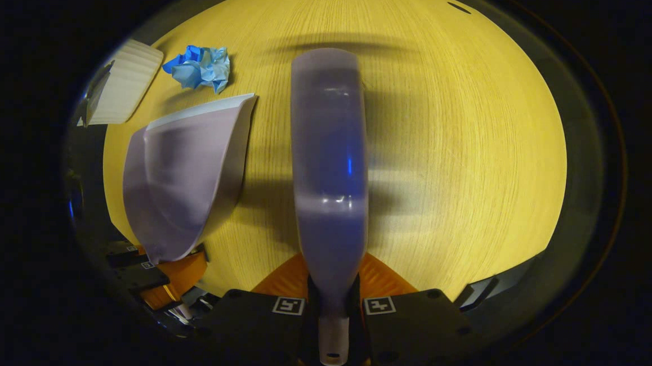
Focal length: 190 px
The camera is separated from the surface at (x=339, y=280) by nine centimetres.
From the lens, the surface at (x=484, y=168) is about twelve centimetres away.
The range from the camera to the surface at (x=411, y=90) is eleven centimetres.
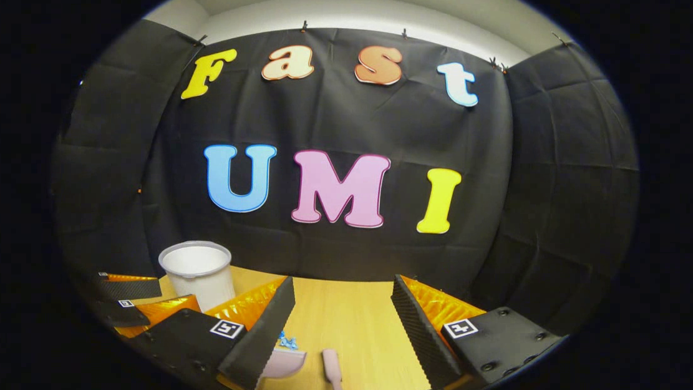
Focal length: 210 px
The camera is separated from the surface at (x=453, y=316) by seven centimetres.
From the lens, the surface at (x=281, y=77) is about seventy-two centimetres away.
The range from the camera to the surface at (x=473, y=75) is seventy-two centimetres.
